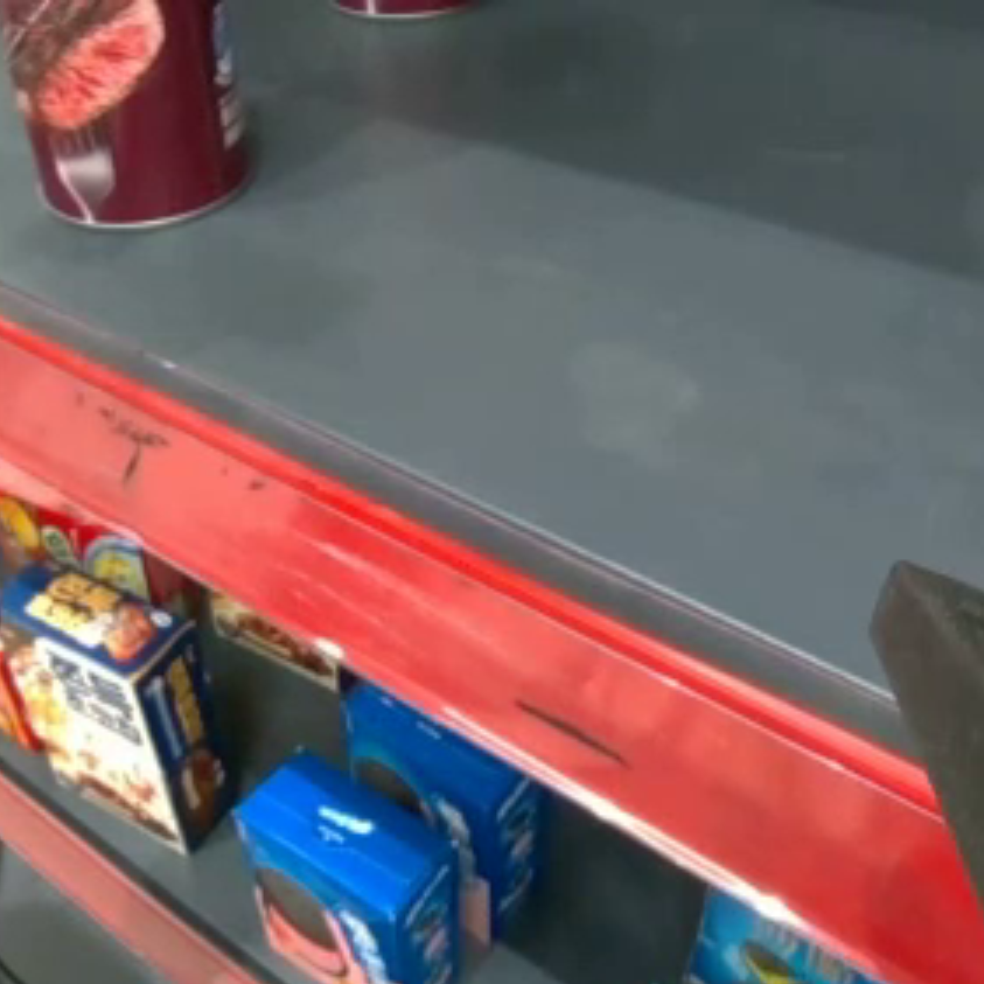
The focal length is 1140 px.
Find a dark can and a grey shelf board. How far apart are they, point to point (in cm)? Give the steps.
Dark can: at (124, 64), depth ≈ 31.6 cm
Grey shelf board: at (754, 295), depth ≈ 29.9 cm
Offset across the image ≈ 18.3 cm
Depth offset = 31.6 - 29.9 = 1.7 cm
Distance = √(offset across the image² + depth offset²) = √(18.3² + 1.7²) = 18.4 cm
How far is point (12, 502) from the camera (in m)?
0.750
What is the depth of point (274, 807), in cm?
52.1
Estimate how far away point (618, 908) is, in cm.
62.8
